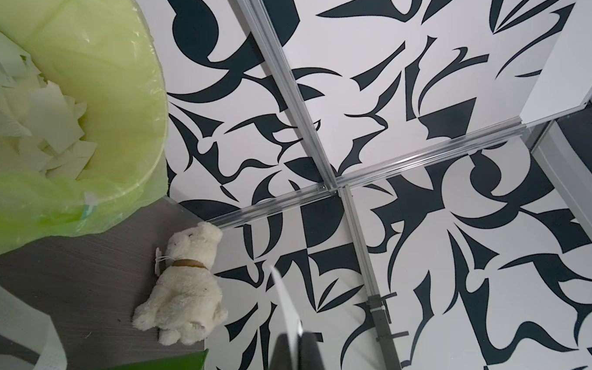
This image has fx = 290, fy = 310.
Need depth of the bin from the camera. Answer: Roughly 319 mm.
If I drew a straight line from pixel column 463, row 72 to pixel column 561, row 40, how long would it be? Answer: Roughly 194 mm.
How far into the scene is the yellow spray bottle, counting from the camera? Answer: Not in this picture.
